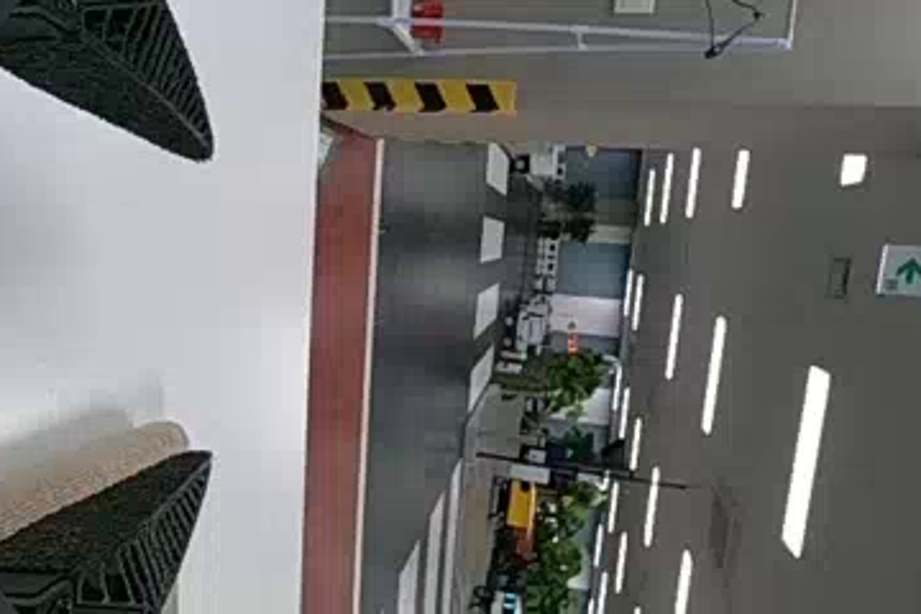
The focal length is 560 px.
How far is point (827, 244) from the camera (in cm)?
368.6
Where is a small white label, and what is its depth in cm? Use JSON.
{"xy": [912, 262], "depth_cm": 245.5}
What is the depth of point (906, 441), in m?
2.64
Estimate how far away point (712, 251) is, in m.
6.81
